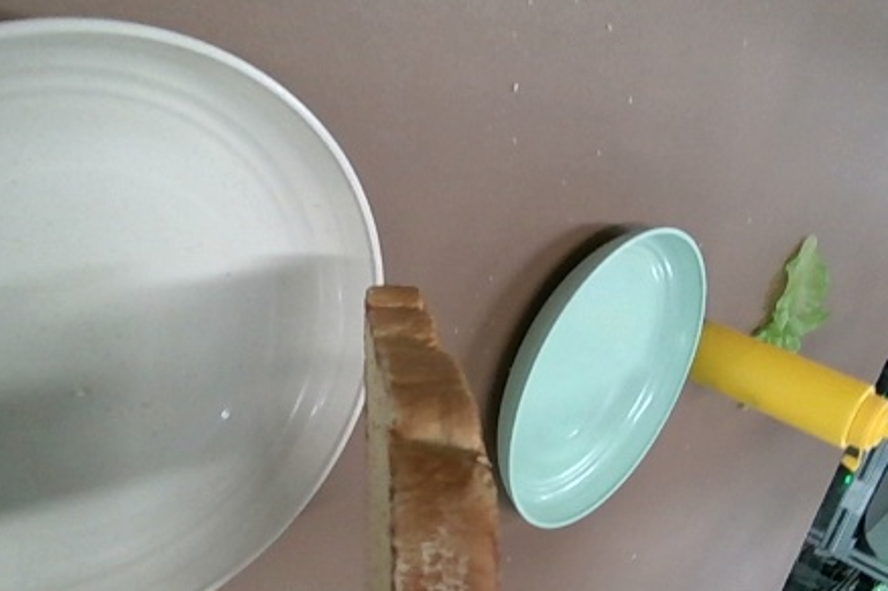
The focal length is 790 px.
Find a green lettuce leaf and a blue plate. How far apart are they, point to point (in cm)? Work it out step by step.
Green lettuce leaf: at (801, 311), depth: about 78.1 cm
Blue plate: at (606, 352), depth: about 51.8 cm
Offset across the image: about 23.8 cm
Depth offset = 78.1 - 51.8 = 26.3 cm
Straight-line distance = sqrt(offset across the image^2 + depth offset^2) = sqrt(23.8^2 + 26.3^2) = 35.5 cm
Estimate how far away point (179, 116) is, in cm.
23.5
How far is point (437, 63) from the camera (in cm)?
31.5
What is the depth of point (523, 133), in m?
0.373
